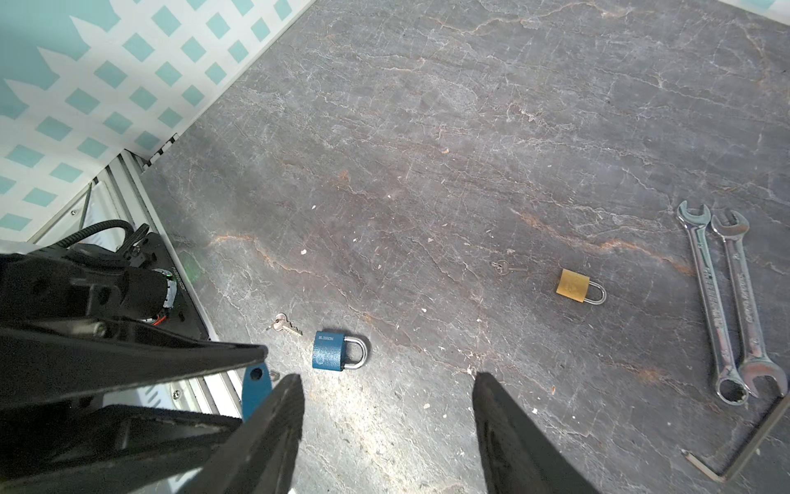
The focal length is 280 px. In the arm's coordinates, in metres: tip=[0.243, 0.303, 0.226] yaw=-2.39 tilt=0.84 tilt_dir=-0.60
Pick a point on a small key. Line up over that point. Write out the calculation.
Small key: pixel (503, 266)
Where the gripper would land: (433, 359)
Error right in the picture ≈ 0.081 m
Error up in the picture ≈ 0.087 m
Picture right, in the arm's axes = (cos(yaw), sin(yaw)) = (cos(-2.39), sin(-2.39)) = (-0.731, -0.683)
Picture up, in the arm's axes = (-sin(yaw), cos(yaw)) = (0.683, -0.731)
Move = error right × picture right + error up × picture up = 0.081 × (-0.731, -0.683) + 0.087 × (0.683, -0.731) = (0.000, -0.119) m
Target = tip + move = (0.243, 0.303) + (0.000, -0.119) = (0.243, 0.184) m
Length of the move = √(0.000² + (-0.119)²) = 0.119 m
Lined up to begin with (within 0.02 m)? 0.119 ≥ 0.02, so no
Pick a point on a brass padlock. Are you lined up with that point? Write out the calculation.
Brass padlock: pixel (574, 283)
Where the gripper would land: (433, 359)
Error right in the picture ≈ 0.142 m
Error up in the picture ≈ 0.064 m
Picture right, in the arm's axes = (cos(yaw), sin(yaw)) = (cos(-2.39), sin(-2.39)) = (-0.731, -0.683)
Picture up, in the arm's axes = (-sin(yaw), cos(yaw)) = (0.683, -0.731)
Move = error right × picture right + error up × picture up = 0.142 × (-0.731, -0.683) + 0.064 × (0.683, -0.731) = (-0.060, -0.144) m
Target = tip + move = (0.243, 0.303) + (-0.060, -0.144) = (0.183, 0.159) m
Length of the move = √((-0.060)² + (-0.144)²) = 0.156 m
Lined up (within 0.02 m)? 0.156 ≥ 0.02, so no
